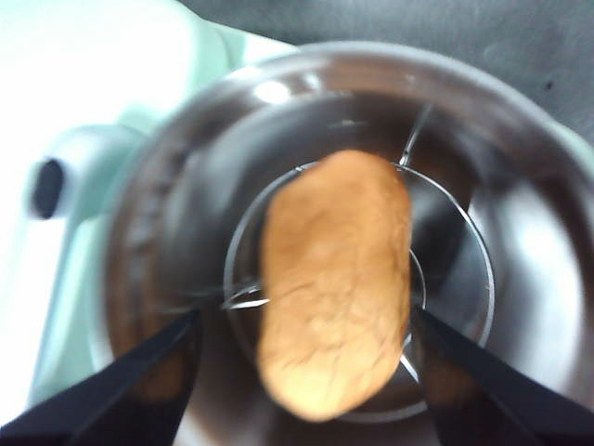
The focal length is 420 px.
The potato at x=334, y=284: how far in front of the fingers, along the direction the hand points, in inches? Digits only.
0.5
